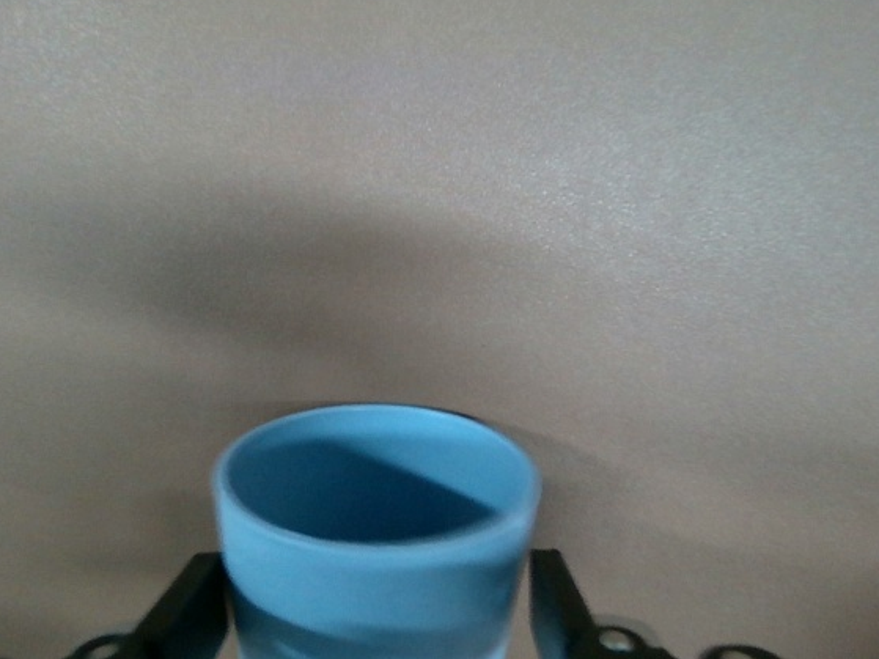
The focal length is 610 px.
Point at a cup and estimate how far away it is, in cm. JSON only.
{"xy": [376, 521], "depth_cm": 18.8}
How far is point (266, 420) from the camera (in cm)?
19.0
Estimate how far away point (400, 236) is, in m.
0.176
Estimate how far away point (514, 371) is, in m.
0.182
